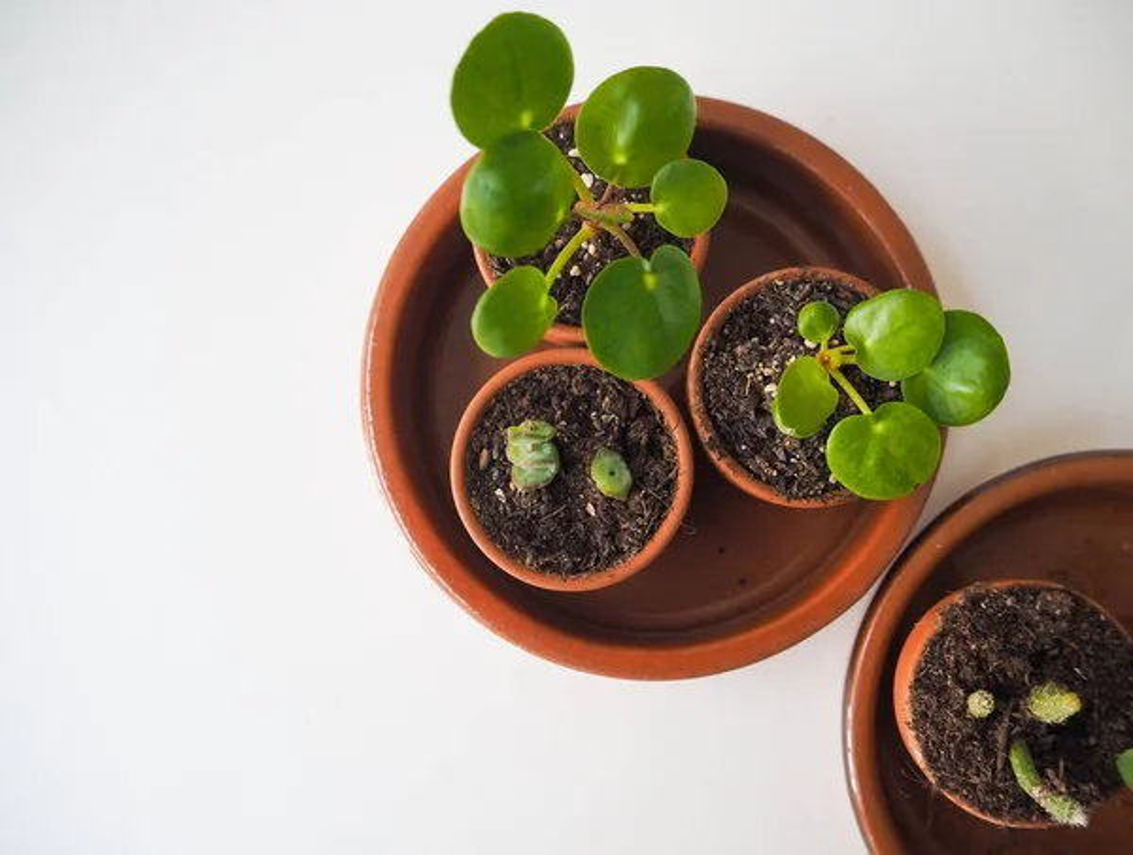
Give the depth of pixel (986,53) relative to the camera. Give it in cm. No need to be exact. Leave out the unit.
45
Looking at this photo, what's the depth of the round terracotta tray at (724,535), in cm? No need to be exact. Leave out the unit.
43
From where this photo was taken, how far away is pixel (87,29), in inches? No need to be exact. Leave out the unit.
19
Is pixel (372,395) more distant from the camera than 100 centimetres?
nope
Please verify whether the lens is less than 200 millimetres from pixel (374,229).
nope
